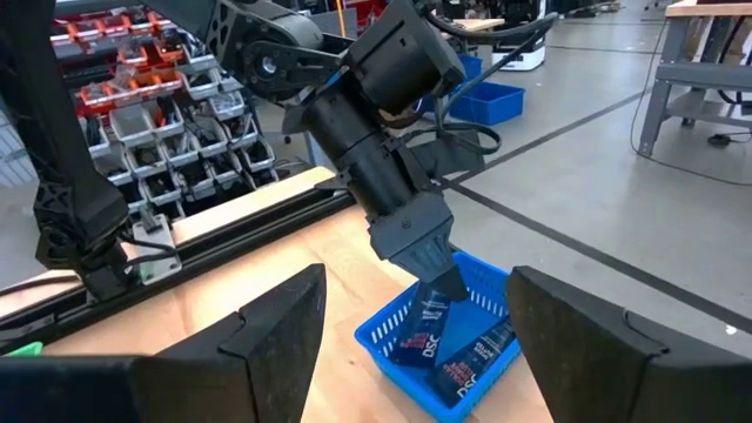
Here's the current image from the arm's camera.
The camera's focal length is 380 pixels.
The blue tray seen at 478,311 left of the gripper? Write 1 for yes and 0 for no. 0
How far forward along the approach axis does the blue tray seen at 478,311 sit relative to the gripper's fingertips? About 0.247 metres.
